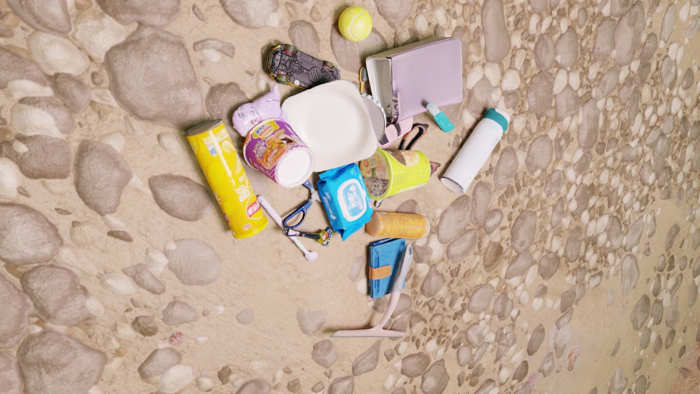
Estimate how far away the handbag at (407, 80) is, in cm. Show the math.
Edges: (370, 92), (462, 64)
Physical size across the view ≈ 20.1 cm
Apparent size = sqrt((462 - 370)^2 + (92 - 64)^2) = 96 px
Focal length ≈ 500 px
Distance from the camera = focal length * physical size / apparent size = 500 * 20.1 / 96 = 104.7 cm
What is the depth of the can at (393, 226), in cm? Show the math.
Edges: (366, 223), (429, 227)
Physical size across the view ≈ 14.5 cm
Apparent size = sqrt((429 - 366)^2 + (227 - 223)^2) = 63 px
Distance from the camera = focal length * physical size / apparent size = 500 * 14.5 / 63 = 115.1 cm
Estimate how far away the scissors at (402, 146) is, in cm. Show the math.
Edges: (415, 123), (378, 207)
Physical size across the view ≈ 20.9 cm
Apparent size = sqrt((415 - 378)^2 + (207 - 123)^2) = 92 px
Distance from the camera = focal length * physical size / apparent size = 500 * 20.9 / 92 = 113.6 cm
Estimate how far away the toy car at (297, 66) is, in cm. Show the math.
Edges: (265, 59), (340, 77)
Physical size across the view ≈ 14.7 cm
Apparent size = sqrt((340 - 265)^2 + (77 - 59)^2) = 77 px
Distance from the camera = focal length * physical size / apparent size = 500 * 14.7 / 77 = 95.5 cm
